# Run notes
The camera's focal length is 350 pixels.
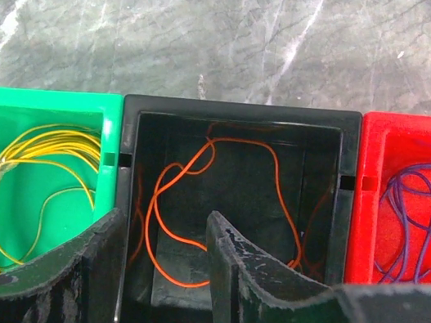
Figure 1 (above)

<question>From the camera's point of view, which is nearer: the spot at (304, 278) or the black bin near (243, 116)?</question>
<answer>the spot at (304, 278)</answer>
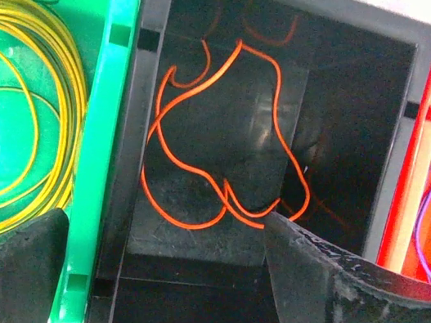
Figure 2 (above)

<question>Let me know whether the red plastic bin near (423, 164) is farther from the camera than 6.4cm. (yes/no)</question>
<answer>Yes</answer>
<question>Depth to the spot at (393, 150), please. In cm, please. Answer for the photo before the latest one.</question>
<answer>The spot at (393, 150) sits about 20.7cm away.</answer>
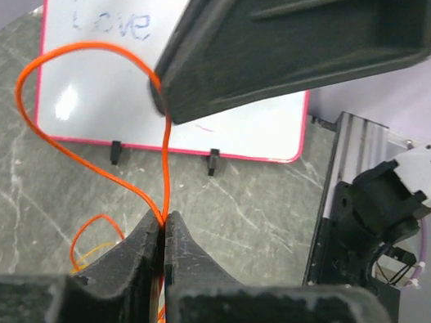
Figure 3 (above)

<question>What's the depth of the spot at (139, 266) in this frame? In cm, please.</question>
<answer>Around 8.3cm.</answer>
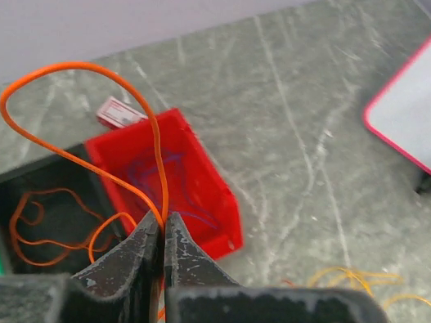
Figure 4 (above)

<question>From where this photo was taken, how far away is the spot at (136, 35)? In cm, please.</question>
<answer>The camera is 54.6cm from the spot at (136, 35).</answer>
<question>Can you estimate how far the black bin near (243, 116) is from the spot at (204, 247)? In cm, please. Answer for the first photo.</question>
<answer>Straight line: 10.8cm.</answer>
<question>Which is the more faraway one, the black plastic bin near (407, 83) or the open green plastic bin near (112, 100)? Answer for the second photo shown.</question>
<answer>The black plastic bin is further.</answer>
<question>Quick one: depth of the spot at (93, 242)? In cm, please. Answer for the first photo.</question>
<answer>Its depth is about 10.0cm.</answer>
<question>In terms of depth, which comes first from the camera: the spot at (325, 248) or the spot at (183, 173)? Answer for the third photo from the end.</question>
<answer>The spot at (325, 248) sits closer.</answer>
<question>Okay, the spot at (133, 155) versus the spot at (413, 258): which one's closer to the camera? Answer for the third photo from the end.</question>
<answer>The spot at (133, 155) is in front.</answer>
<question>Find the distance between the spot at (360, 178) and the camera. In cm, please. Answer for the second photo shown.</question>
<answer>16.2cm, roughly.</answer>
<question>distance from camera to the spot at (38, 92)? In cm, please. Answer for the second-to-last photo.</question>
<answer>Roughly 52.4cm from the viewpoint.</answer>
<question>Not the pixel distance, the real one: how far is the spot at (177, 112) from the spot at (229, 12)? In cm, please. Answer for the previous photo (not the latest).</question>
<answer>~3.0cm</answer>
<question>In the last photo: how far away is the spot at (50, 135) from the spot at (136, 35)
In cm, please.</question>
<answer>I get 20.6cm.</answer>
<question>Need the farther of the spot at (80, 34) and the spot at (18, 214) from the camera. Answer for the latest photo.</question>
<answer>The spot at (80, 34) is further away.</answer>
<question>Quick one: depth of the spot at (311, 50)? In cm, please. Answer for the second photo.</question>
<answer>Roughly 18.1cm.</answer>
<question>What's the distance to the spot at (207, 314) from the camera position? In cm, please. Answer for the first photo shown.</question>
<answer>25.2cm from the camera.</answer>
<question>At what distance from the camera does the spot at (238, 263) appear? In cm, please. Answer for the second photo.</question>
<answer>It's roughly 22.3cm from the lens.</answer>
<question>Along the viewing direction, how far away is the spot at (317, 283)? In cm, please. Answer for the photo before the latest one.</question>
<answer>The spot at (317, 283) sits about 48.5cm away.</answer>
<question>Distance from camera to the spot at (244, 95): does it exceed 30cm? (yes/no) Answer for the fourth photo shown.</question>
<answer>Yes</answer>
